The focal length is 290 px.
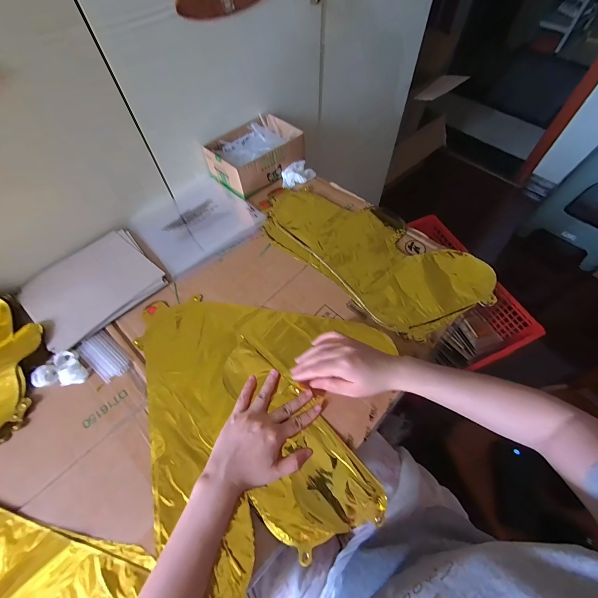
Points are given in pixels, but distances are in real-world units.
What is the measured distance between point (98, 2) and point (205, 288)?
524 mm

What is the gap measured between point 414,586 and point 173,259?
26.22 inches

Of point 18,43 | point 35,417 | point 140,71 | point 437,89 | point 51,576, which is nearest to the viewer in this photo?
point 51,576

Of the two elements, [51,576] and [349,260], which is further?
[349,260]

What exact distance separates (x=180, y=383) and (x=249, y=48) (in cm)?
70.1

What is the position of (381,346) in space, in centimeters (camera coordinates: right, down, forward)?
(12.8, 7.4, 45.5)

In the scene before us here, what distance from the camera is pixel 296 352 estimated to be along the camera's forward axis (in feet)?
1.464

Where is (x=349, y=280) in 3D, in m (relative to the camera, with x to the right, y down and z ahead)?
(0.086, -0.033, 0.505)

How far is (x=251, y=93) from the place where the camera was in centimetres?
69.2

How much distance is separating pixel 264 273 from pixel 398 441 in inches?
38.17

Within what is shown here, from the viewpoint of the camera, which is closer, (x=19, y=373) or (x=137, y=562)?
(x=137, y=562)

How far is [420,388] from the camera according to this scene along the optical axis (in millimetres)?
375

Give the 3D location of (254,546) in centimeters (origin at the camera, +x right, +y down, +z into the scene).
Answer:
(-5.2, 28.5, 33.8)

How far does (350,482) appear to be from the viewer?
362 mm

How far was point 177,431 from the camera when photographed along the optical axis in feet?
1.291

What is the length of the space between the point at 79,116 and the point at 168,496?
0.654 meters

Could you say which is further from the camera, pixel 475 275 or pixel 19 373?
pixel 475 275

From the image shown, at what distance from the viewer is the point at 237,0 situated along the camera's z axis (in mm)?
504

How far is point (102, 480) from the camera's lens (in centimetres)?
36.8

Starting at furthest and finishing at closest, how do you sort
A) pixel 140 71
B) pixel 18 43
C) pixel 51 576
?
pixel 140 71, pixel 18 43, pixel 51 576

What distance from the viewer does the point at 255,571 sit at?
327mm

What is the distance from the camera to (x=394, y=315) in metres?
0.473

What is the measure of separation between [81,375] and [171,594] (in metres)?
0.306
